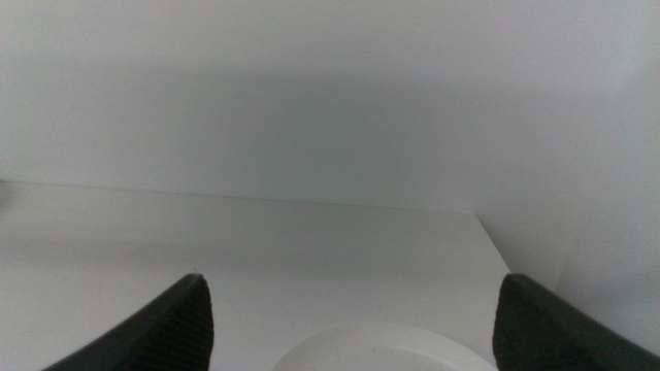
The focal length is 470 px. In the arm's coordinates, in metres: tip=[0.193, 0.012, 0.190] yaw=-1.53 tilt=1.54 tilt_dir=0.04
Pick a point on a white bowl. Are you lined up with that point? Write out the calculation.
White bowl: pixel (372, 348)
Where the gripper would land, going straight down: below the picture
Error right in the picture ≈ 0.048 m
Error up in the picture ≈ 0.211 m
Picture right, in the arm's axes = (cos(yaw), sin(yaw)) = (cos(-1.53), sin(-1.53)) = (0.041, -0.999)
Picture up, in the arm's axes = (-sin(yaw), cos(yaw)) = (0.999, 0.041)
Move = error right * picture right + error up * picture up = 0.048 * (0.041, -0.999) + 0.211 * (0.999, 0.041) = (0.213, -0.039) m
Goal = tip + move = (0.193, 0.012) + (0.213, -0.039) = (0.406, -0.027) m
Length of the move = sqrt(0.213^2 + (-0.039)^2) = 0.217 m
Lined up (within 0.02 m)? 0.217 >= 0.02, so no
